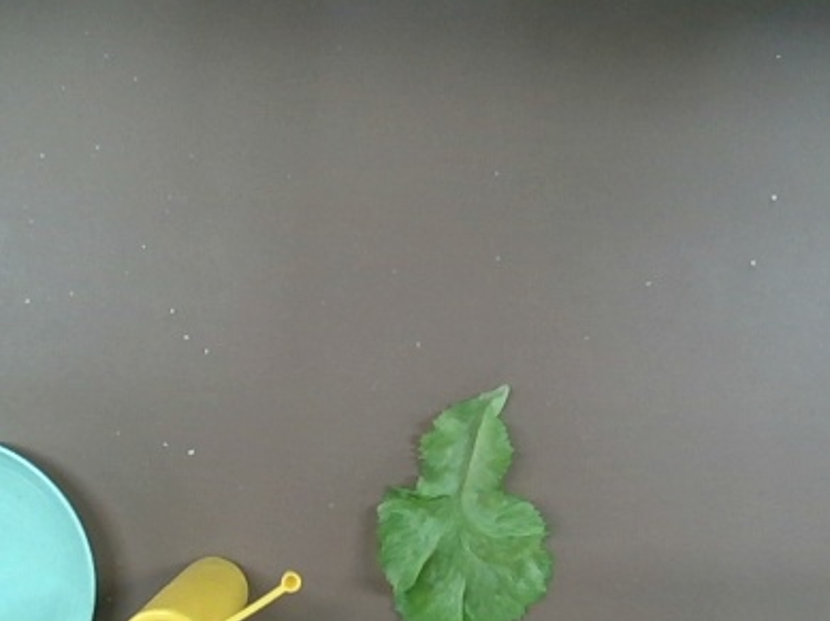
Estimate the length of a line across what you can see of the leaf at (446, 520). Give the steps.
True size ≈ 9.6 cm
Edge pixels: (379, 539), (523, 500)
Apparent size = √((523 − 379)² + (539 − 500)²) = 149 px
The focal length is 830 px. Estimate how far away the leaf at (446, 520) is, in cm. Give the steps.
Depth = focal length × true size / apparent size = 830 × 9.6 / 149 = 53.5 cm
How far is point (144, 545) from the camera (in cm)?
55.5
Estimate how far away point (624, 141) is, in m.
0.538
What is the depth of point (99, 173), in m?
0.541
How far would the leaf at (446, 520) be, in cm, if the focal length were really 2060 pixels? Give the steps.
Depth = focal length × true size / apparent size = 2060 × 9.6 / 149 = 132.7 cm
